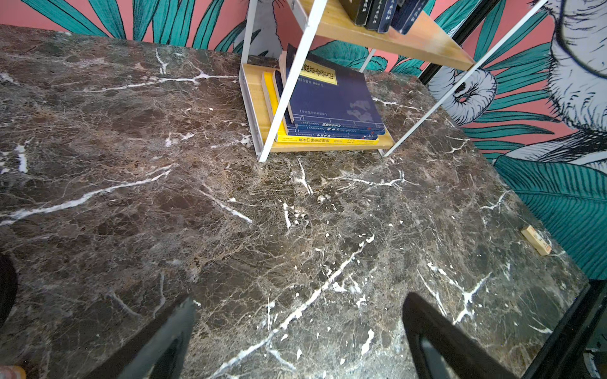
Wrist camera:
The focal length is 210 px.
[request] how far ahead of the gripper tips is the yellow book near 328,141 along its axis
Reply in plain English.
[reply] The yellow book near 328,141 is 12.0 in ahead.
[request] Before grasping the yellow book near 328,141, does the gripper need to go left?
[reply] no
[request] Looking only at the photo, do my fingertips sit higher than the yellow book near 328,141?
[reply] No.
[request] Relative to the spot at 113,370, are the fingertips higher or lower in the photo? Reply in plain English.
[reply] The fingertips are higher in the photo.
